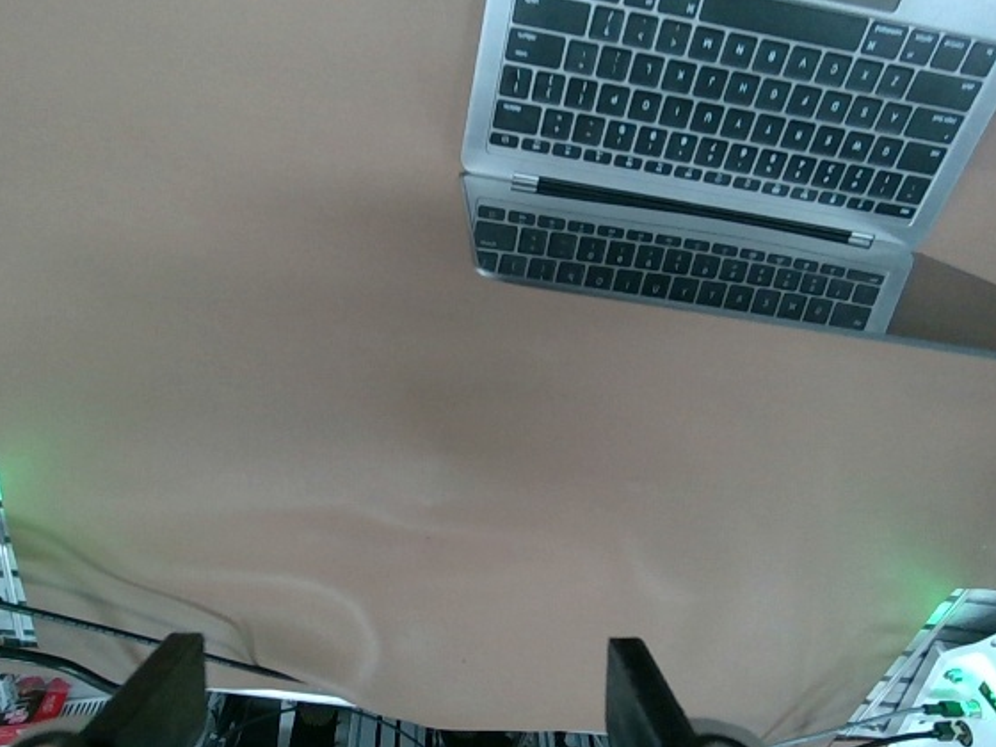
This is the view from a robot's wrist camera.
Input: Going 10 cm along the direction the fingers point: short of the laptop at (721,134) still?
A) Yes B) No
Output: A) Yes
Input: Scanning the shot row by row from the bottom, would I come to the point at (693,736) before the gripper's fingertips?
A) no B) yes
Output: B) yes
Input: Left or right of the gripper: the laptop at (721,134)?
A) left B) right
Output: B) right
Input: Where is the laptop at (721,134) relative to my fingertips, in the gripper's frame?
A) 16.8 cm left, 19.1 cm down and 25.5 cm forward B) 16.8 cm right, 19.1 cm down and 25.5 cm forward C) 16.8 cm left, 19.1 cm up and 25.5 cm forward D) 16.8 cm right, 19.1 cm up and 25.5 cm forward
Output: D) 16.8 cm right, 19.1 cm up and 25.5 cm forward
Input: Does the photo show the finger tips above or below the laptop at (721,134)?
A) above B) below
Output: B) below
